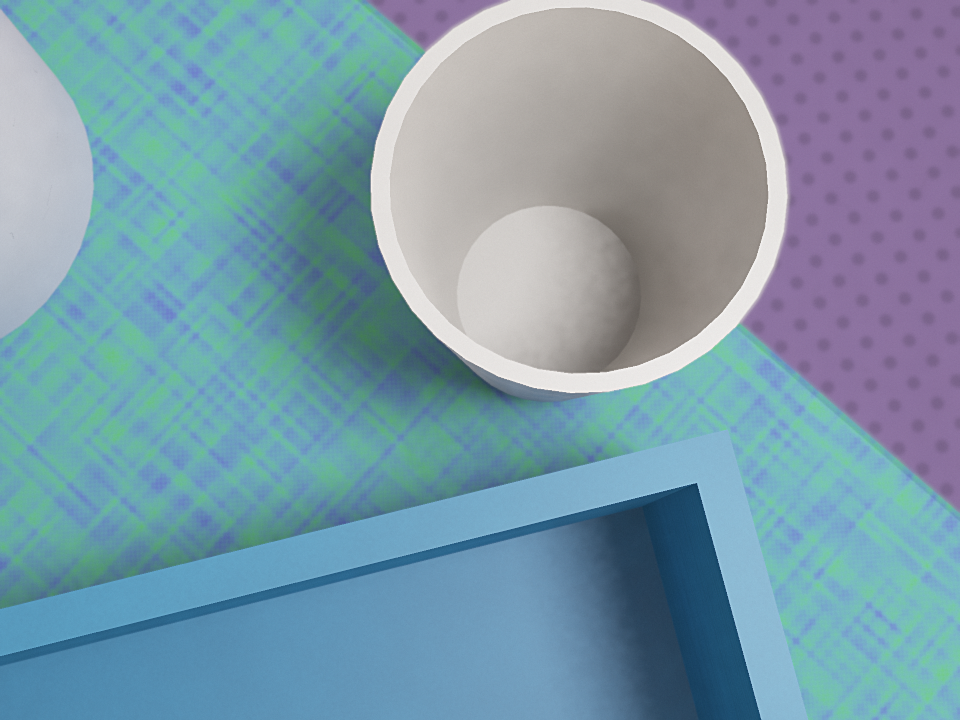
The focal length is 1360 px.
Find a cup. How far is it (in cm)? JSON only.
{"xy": [578, 194], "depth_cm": 29.4}
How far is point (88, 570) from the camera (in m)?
0.293
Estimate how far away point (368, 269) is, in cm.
30.4
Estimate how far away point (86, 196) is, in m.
0.302
